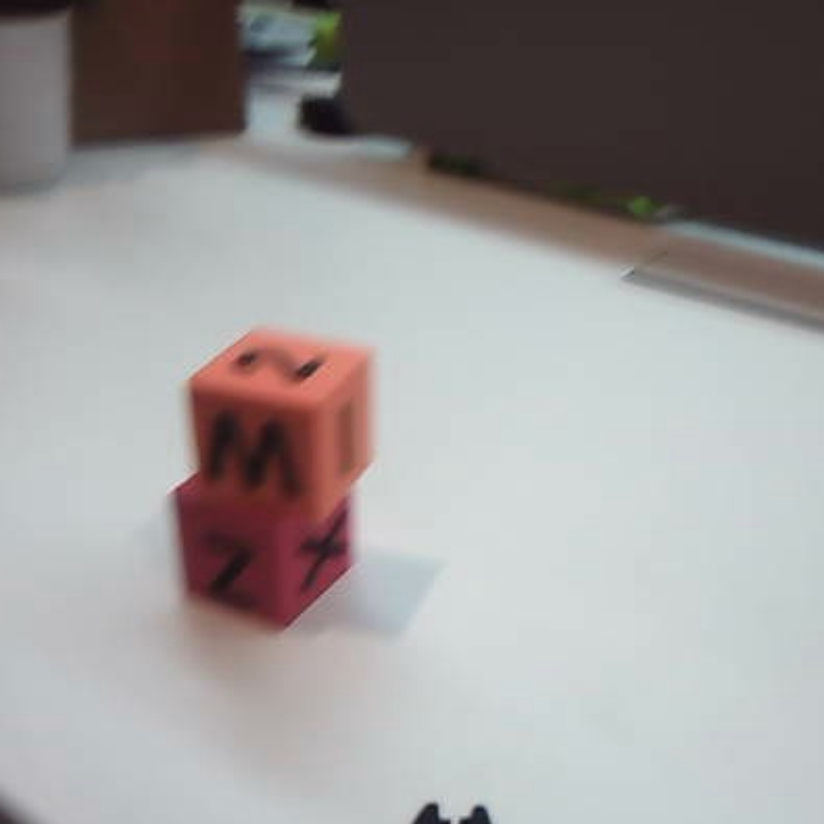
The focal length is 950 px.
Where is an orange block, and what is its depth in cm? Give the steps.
Location: (280, 405)
Edge pixels: (195, 425), (370, 425)
Size in pixels = 370 − 195 = 175 px
Actual size ≈ 6.5 cm
Depth = focal length × actual size / size in pixels = 950 × 6.5 / 175 = 35.3 cm
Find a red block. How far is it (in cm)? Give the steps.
Location: (253, 558)
Edge pixels: (181, 541), (348, 567)
Size in pixels = √((348 − 181)² + (567 − 541)²) = 169 px
Actual size ≈ 6.7 cm
Depth = focal length × actual size / size in pixels = 950 × 6.7 / 169 = 37.7 cm
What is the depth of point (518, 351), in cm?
61.6
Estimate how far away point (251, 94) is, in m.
1.22
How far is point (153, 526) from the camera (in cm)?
43.0
